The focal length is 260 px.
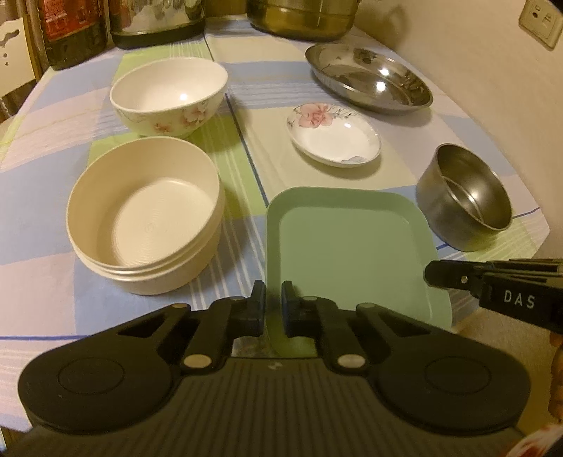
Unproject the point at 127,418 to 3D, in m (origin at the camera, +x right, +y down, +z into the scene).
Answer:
(-0.030, 0.039, 0.035)

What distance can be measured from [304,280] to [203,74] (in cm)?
24.6

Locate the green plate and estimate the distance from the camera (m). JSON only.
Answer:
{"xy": [348, 246], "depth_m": 0.199}

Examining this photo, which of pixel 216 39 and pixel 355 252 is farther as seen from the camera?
pixel 216 39

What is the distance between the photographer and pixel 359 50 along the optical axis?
1.304ft

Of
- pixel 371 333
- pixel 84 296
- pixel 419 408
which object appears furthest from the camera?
pixel 84 296

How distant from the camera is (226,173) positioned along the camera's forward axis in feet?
0.80

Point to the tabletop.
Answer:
(42, 148)

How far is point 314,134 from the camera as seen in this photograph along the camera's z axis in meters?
0.28

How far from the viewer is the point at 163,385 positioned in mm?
48

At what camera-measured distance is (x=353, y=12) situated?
0.42 meters

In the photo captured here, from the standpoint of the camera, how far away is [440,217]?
213 mm

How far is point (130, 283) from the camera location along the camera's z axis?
0.482 ft

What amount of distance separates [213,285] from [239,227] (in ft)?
0.17

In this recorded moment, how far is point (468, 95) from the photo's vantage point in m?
0.39

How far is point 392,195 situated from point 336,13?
454mm

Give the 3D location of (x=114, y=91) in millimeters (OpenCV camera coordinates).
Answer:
(-167, -136, 211)

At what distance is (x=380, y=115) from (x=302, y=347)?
0.32 metres

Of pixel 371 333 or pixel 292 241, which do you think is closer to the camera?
pixel 371 333
